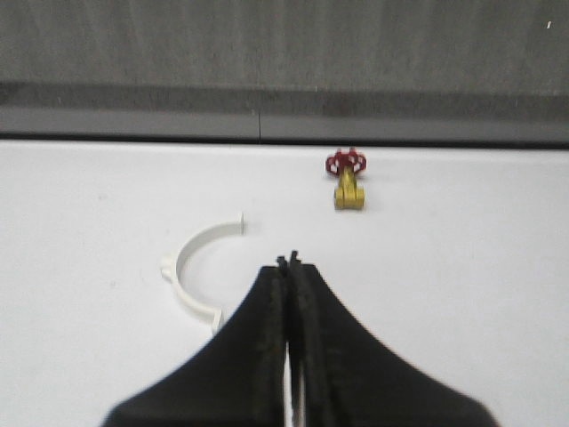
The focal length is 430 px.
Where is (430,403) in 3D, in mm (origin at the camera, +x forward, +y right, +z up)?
(61, 20, -29)

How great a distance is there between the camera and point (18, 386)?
0.366 metres

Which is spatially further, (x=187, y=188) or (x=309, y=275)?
(x=187, y=188)

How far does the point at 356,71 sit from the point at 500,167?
0.229 metres

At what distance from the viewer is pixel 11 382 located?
369 millimetres

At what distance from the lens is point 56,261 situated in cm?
46.5

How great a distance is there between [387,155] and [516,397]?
1.099ft

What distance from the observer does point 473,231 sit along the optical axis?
49.5cm

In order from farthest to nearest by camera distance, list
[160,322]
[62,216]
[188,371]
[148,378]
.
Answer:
[62,216] → [160,322] → [148,378] → [188,371]

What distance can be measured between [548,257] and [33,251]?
0.552 metres

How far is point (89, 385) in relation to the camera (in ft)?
1.206

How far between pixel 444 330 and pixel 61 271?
15.10 inches

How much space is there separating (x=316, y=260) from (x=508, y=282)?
19.3 cm

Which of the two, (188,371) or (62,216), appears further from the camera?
(62,216)

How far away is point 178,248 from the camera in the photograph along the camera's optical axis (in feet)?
1.495

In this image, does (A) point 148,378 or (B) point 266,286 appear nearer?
(B) point 266,286

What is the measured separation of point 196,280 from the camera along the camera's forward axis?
44.8 cm

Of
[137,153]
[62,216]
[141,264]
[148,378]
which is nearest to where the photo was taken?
[148,378]

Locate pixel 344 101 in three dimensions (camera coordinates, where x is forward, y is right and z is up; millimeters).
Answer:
(573, 78, 121)

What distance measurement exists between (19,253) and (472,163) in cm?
56.1

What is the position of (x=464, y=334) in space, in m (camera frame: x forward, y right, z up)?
(0.401, 0.164, -0.128)

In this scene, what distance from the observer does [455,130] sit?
1.960ft

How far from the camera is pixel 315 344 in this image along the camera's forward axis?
81 mm
